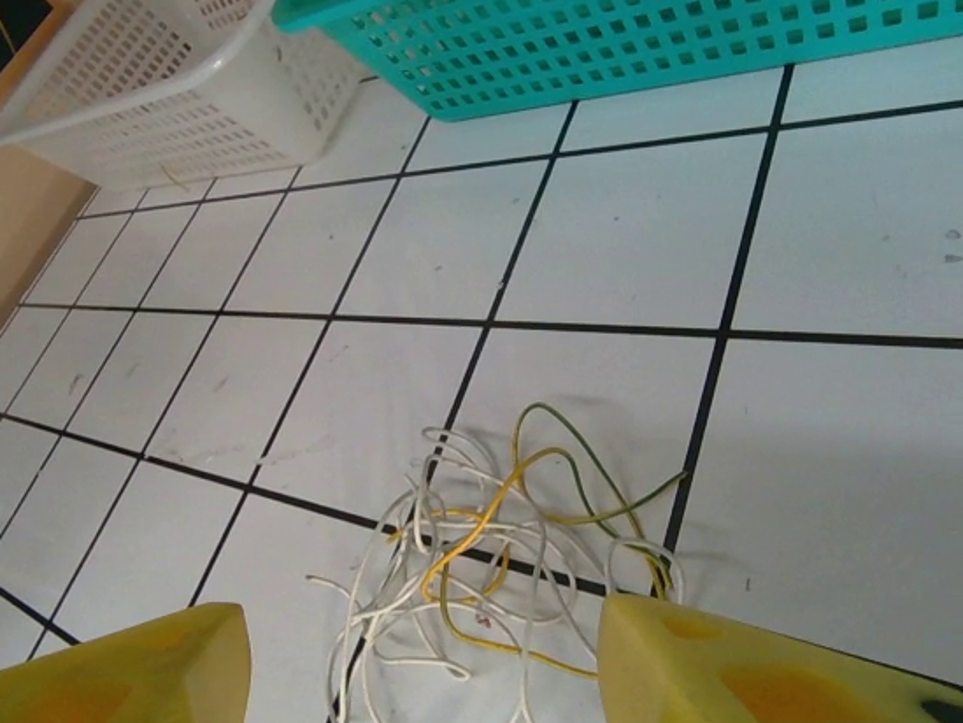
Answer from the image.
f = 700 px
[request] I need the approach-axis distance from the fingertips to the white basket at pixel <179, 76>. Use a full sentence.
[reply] The forward distance from the fingertips along the tool axis to the white basket at pixel <179, 76> is 34.3 cm.
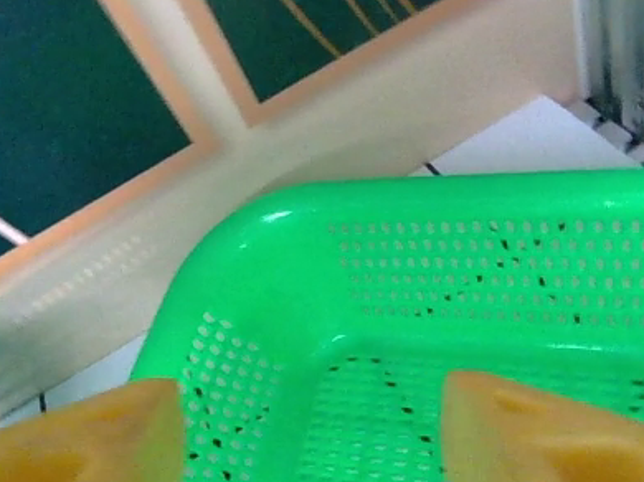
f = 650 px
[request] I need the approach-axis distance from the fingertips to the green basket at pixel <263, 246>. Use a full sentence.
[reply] The forward distance from the fingertips along the tool axis to the green basket at pixel <263, 246> is 20.7 cm.
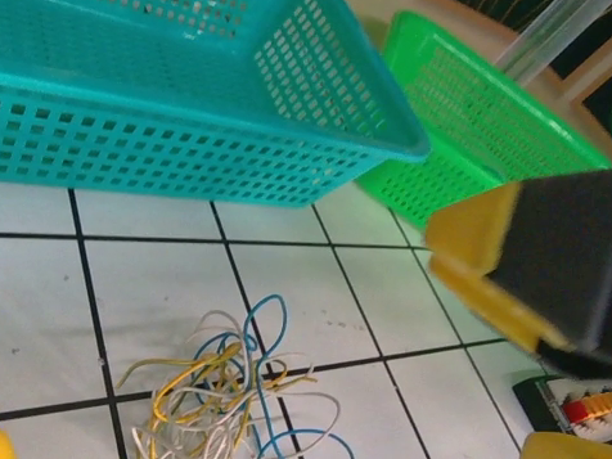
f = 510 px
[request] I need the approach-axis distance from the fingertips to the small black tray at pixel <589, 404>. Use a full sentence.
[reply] The forward distance from the fingertips along the tool axis to the small black tray at pixel <589, 404> is 26.1 cm.
